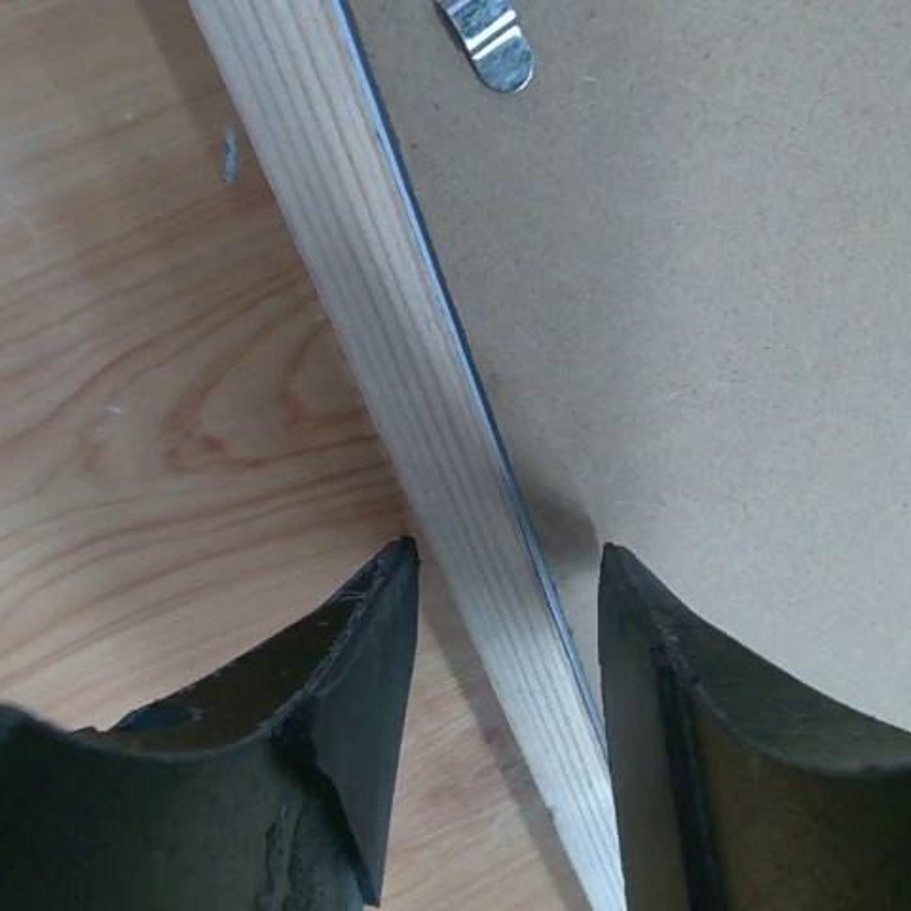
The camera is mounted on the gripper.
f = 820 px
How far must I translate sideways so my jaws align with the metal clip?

The left/right displacement of the metal clip relative to the tool tip is 0.4 centimetres left.

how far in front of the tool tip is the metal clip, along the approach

Looking down the gripper's axis, the fingertips are behind the metal clip by 3.5 centimetres.

